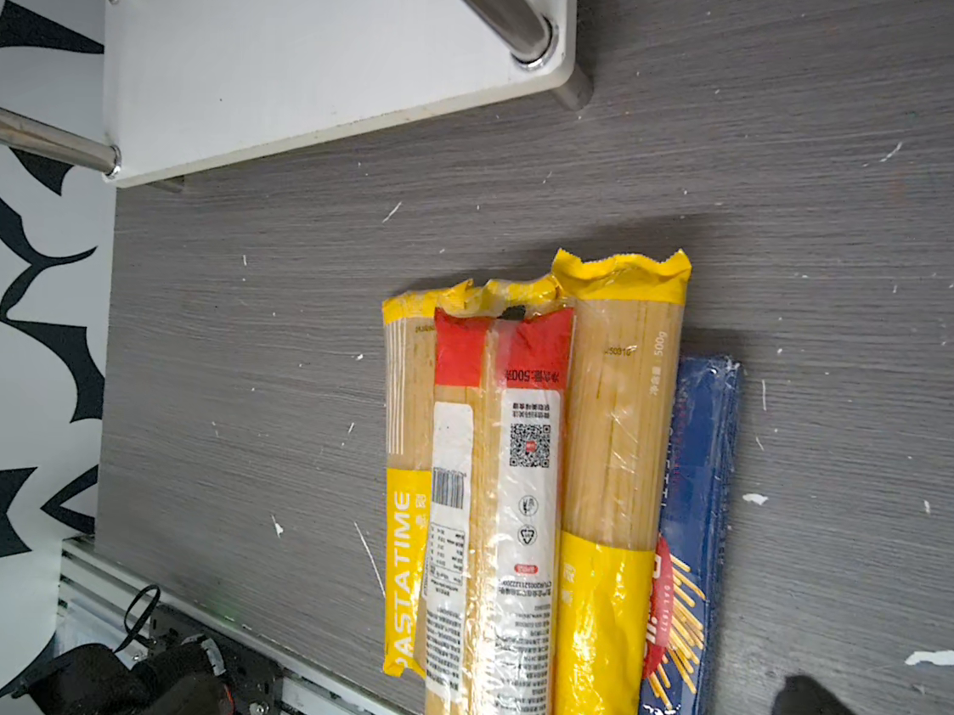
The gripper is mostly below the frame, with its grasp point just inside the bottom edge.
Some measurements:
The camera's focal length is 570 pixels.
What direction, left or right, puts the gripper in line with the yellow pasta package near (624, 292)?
Right.
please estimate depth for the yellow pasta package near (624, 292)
Approx. 32.3 centimetres.
